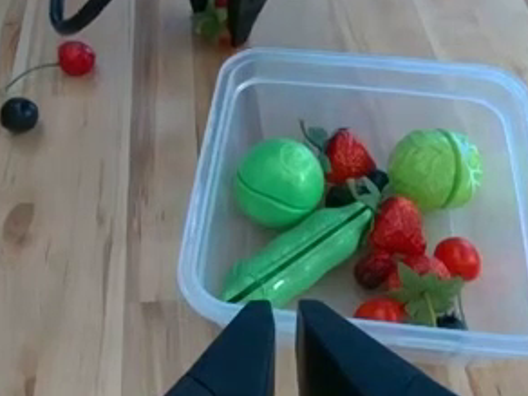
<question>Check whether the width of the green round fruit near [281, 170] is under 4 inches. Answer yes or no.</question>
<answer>Yes</answer>
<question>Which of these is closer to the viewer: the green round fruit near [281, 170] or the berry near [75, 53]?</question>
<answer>green round fruit</answer>
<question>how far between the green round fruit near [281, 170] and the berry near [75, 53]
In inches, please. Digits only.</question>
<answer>8.2</answer>
